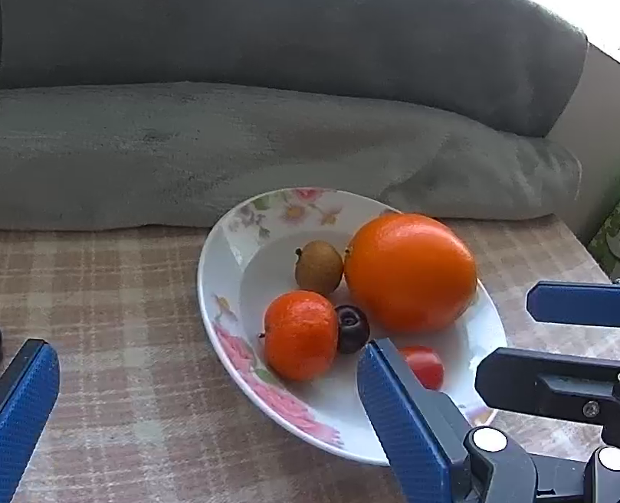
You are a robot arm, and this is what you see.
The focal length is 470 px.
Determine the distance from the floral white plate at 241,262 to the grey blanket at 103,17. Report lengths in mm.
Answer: Estimated: 156mm.
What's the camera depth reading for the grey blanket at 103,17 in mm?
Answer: About 216mm from the camera.
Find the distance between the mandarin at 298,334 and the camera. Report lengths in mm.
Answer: Depth: 202mm.
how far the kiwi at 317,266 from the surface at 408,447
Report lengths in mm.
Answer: My estimate is 171mm.
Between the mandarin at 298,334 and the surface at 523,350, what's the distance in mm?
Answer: About 101mm apart.
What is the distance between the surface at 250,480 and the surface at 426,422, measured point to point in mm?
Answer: About 128mm, straight-line.
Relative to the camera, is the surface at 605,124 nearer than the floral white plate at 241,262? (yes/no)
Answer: No
